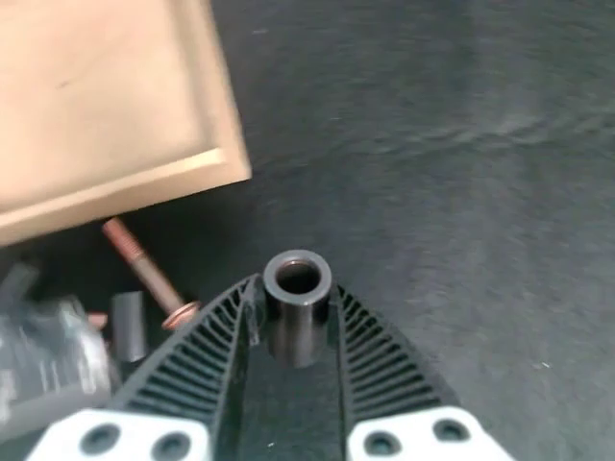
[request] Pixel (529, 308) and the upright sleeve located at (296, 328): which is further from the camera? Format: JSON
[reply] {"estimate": "pixel (529, 308)"}
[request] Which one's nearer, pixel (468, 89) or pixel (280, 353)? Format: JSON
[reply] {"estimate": "pixel (280, 353)"}
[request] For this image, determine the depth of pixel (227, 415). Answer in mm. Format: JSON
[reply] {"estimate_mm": 89}
